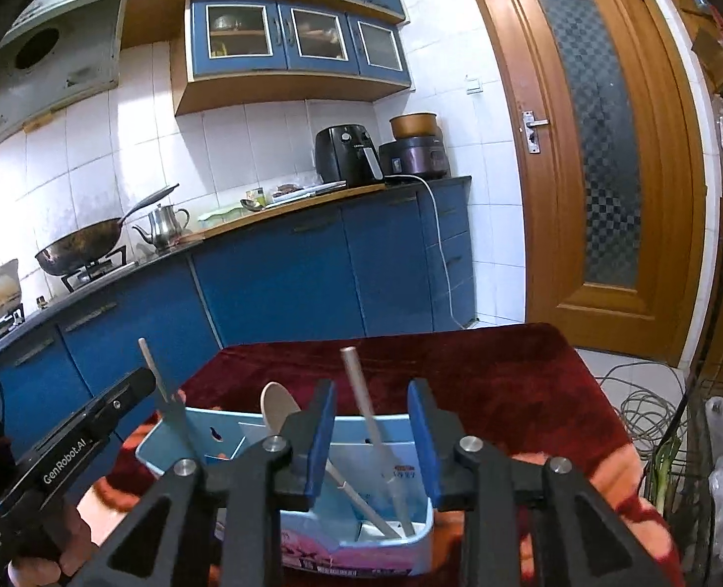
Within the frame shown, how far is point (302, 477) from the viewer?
0.209 ft

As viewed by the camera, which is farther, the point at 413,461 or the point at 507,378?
the point at 507,378

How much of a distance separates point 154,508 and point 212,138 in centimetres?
133.0

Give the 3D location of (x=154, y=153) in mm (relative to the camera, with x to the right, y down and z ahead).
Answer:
(-799, -553, 885)

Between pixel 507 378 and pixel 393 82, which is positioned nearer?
pixel 507 378

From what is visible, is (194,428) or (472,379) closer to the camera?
(194,428)

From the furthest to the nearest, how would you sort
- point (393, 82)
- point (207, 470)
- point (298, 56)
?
point (393, 82)
point (298, 56)
point (207, 470)

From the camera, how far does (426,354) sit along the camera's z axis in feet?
1.263

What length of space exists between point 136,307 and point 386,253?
2.645ft

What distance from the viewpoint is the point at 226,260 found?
69.5 centimetres

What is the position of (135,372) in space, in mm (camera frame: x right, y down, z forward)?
(-148, 49, 153)

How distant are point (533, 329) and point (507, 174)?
3.566 feet

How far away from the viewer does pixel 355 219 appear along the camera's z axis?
94.8 centimetres

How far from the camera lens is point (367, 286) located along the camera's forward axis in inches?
40.37

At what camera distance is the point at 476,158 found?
126.5cm

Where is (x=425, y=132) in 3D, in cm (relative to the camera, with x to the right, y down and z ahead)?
(28.4, -73.6, 122.3)

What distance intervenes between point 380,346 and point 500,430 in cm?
21.7

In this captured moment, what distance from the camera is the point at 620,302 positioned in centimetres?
92.9

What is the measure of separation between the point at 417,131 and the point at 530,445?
52.54 inches

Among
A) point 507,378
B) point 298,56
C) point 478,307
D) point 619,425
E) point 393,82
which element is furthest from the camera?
point 478,307

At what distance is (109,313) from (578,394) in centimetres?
83.7

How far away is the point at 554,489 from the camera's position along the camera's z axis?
0.166 feet

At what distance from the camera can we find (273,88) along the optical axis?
1.009m
